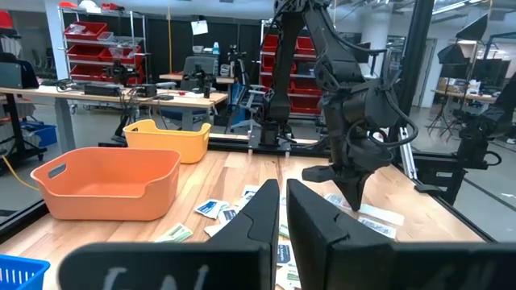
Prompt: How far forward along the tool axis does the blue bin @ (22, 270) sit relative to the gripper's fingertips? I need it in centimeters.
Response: 10.0 centimeters

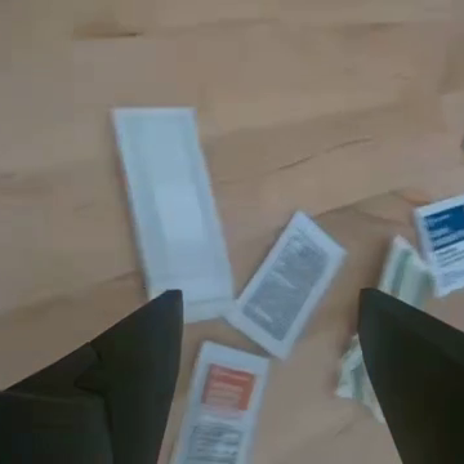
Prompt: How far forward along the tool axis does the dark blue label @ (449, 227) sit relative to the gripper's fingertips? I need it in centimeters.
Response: 12.4 centimeters

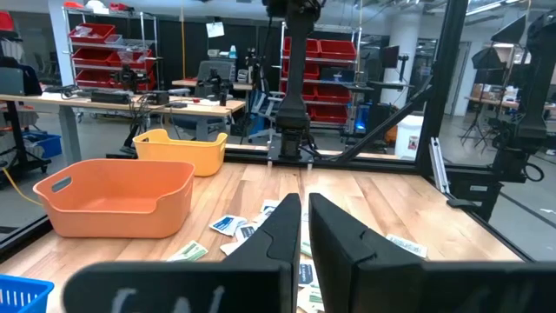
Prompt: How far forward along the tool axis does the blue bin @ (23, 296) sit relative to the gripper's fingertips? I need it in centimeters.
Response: 10.0 centimeters

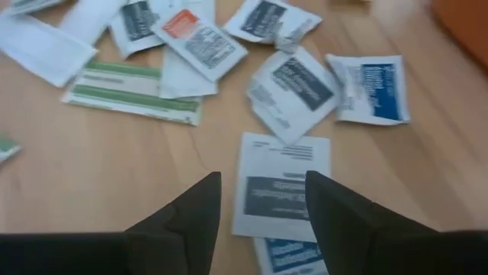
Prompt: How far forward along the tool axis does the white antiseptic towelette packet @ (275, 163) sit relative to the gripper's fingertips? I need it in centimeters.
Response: 2.7 centimeters

